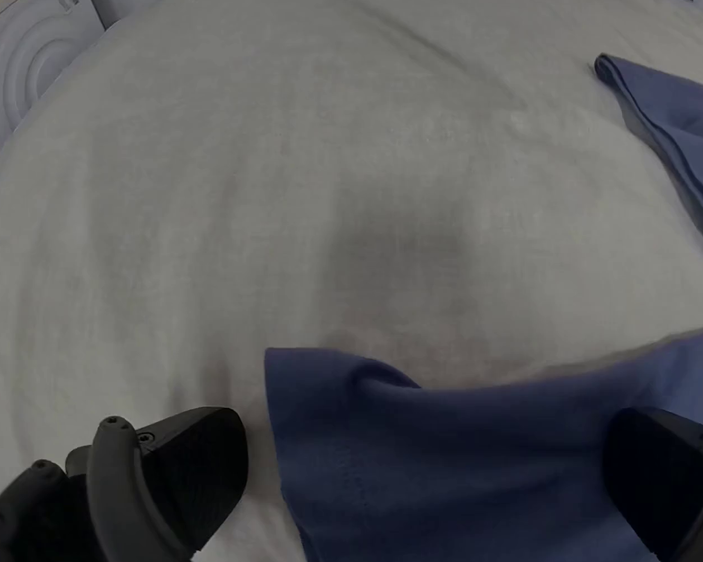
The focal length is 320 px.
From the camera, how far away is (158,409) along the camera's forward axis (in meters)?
0.090

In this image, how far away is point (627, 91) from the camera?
0.102m

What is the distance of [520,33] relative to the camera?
0.140 metres

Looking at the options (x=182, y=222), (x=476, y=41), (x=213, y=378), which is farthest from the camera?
(x=476, y=41)

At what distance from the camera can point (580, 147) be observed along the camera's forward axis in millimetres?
99

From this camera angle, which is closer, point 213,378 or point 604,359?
point 604,359

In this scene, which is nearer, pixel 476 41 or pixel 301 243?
pixel 301 243

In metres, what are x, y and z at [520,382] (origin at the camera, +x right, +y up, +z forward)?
(0.043, -0.028, 0.073)

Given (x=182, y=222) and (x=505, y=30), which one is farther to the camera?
(x=505, y=30)

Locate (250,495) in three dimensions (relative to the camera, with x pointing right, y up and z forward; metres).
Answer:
(-0.031, -0.060, 0.075)

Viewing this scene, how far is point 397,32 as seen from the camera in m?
0.151

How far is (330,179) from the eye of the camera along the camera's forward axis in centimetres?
11.1

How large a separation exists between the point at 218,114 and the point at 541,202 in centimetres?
15.7

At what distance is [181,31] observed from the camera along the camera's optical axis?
23.3cm

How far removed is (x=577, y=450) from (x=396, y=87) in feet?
0.509

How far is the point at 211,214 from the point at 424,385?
0.316 feet

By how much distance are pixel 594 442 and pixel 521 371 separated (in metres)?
0.031

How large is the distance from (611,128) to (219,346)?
184mm

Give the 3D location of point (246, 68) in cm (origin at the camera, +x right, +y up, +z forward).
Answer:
(-7.0, 12.3, 15.9)

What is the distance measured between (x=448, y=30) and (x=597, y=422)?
21.1 cm

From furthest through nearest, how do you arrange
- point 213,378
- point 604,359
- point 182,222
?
point 182,222 > point 213,378 > point 604,359

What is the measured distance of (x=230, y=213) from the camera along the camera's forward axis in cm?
11.4

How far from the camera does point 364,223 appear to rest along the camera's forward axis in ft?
0.332
